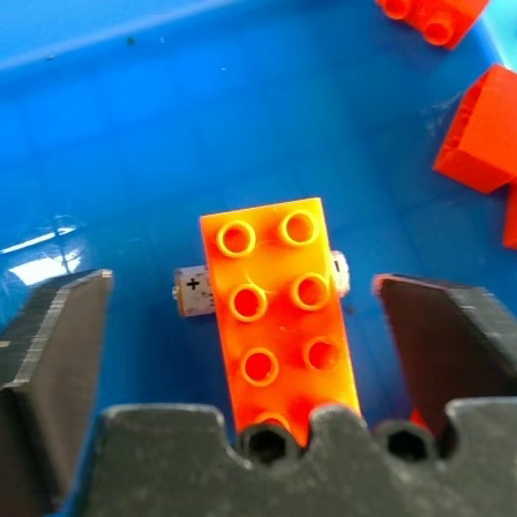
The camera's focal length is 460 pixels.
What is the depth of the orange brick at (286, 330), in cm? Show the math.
Physical span ≈ 2.8 cm
Edge pixels: (220, 342), (343, 320)
Span in pixels = sqrt((343 - 220)^2 + (342 - 320)^2) = 125 px
Depth = focal length * physical span / span in pixels = 460 * 2.8 / 125 = 10.3 cm
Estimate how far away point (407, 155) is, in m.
0.140
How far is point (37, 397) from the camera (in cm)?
6.4
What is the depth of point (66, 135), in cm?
14.1
